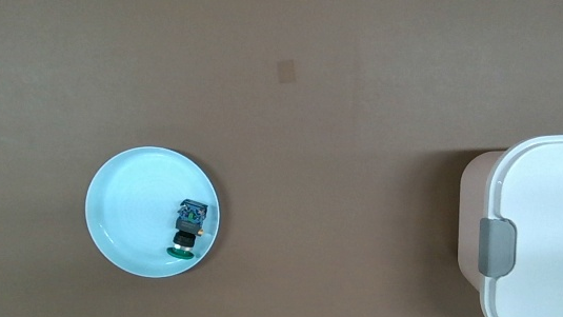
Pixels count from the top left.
**Question:** In the robot's view, is the blue plate at (153, 212) narrower than 300mm?
Options: Yes | No
**Answer:** Yes

**Question:** Would the blue plate at (153, 212) need to be nudged right or left to be horizontally centred in the image?
Options: right | left
**Answer:** right

**Question:** In the camera's frame, what displacement brings the blue switch at (189, 226) to where the blue plate at (153, 212) is? Give left/right, up/down and forward/back.
Options: right by 59mm, up by 19mm and forward by 25mm | left by 59mm, up by 19mm and forward by 25mm
**Answer:** left by 59mm, up by 19mm and forward by 25mm

